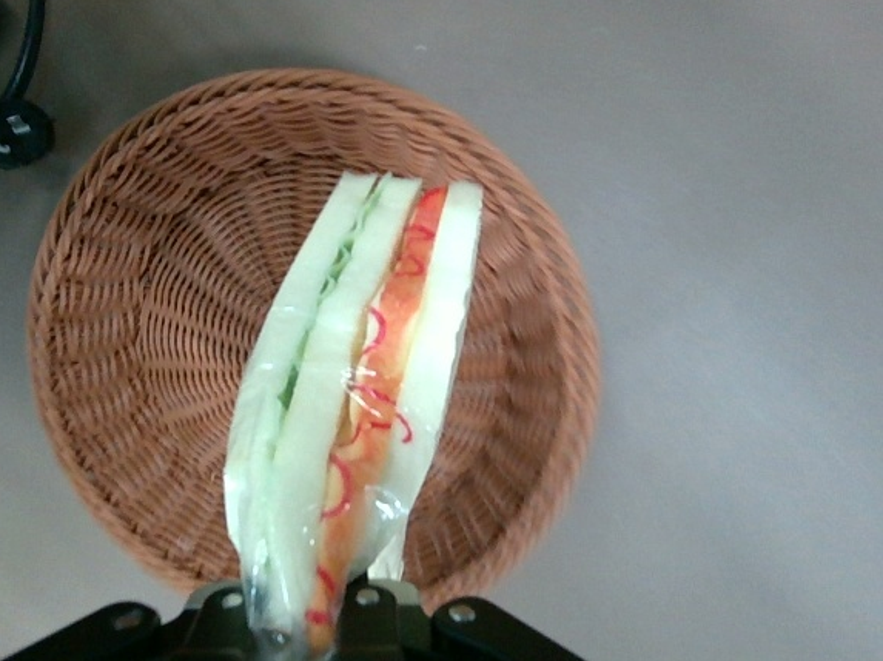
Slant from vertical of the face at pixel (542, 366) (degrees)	27
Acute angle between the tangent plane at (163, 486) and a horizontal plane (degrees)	58
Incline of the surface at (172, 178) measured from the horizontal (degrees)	62
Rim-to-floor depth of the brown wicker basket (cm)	4.2
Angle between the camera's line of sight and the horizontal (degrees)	77
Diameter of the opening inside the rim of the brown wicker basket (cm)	26.4
